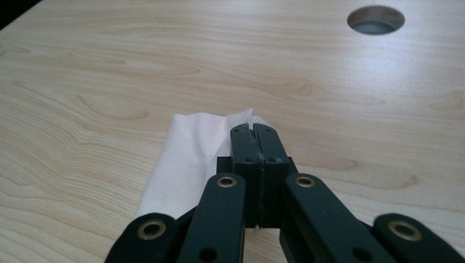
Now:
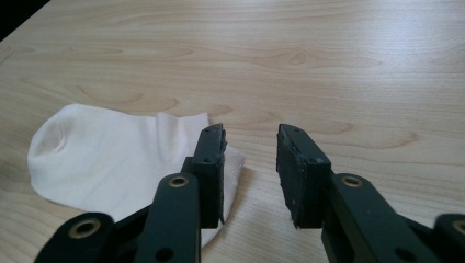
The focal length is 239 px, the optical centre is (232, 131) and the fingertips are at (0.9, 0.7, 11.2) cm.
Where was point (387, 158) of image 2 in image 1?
[390, 199]
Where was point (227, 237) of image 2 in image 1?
out of view
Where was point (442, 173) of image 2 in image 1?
[440, 218]
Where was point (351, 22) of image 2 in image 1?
[355, 57]
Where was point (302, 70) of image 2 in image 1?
[309, 102]
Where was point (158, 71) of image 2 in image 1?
[164, 89]
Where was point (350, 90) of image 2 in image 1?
[355, 127]
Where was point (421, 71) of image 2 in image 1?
[421, 114]
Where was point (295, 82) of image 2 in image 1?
[303, 114]
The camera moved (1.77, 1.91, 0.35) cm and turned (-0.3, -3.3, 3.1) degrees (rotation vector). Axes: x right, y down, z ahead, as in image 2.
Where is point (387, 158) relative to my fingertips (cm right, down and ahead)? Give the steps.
In image 1: (390, 199)
Lens distortion: small
With the camera's turn undone = (390, 199) rotated by (0.3, 3.3, -3.1) degrees = (414, 191)
Disparity in y = 191 − 158 = 33 px
Pixels from centre = 191 − 131 = 60 px
Depth = (focal length × move down − pixels from centre × move ahead) / disparity = (239 × 1.91 − 60 × 0.35) / 33 = (456.49 − 21) / 33 = 435.49 / 33 = 13.2 cm
Right of the camera = (x − centre x) × depth / focal length = (387 − 232) × 13.2 / 239 = 8.6 cm
Down from the camera = (y − centre y) × depth / focal length = (158 − 131) × 13.2 / 239 = 1.5 cm
Offset = (right, down, depth) − fingertips = (8.6, 1.5, 13.2) − (0.9, 0.7, 11.2) = (7.7, 0.8, 2.0) cm
Would closing now pinch that exact spot? no
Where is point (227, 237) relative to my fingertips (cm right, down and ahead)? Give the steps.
In image 1: out of view, so can't triangulate
Depth by eye ≈ 13.1 cm
Right of the camera = (x − centre x) × depth / focal length = (227 − 232) × 13.1 / 239 = -0.3 cm
Down from the camera = (y − centre y) × depth / focal length = (237 − 131) × 13.1 / 239 = 5.8 cm
Offset = (right, down, depth) − fingertips = (-0.3, 5.8, 13.1) − (0.9, 0.7, 11.2) = (-1.2, 5.1, 1.9) cm
Would closing now pinch that exact spot? no
